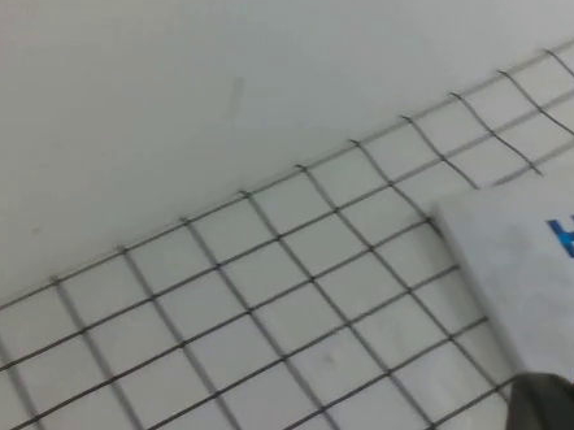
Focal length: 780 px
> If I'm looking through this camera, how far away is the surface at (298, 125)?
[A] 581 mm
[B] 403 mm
A
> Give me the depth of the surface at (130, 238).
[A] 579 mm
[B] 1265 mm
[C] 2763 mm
A
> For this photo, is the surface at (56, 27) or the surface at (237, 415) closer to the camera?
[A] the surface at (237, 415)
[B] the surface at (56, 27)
B
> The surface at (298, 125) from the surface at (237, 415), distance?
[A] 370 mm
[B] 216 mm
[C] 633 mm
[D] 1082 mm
B
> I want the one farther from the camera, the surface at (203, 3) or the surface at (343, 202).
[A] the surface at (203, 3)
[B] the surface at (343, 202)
B
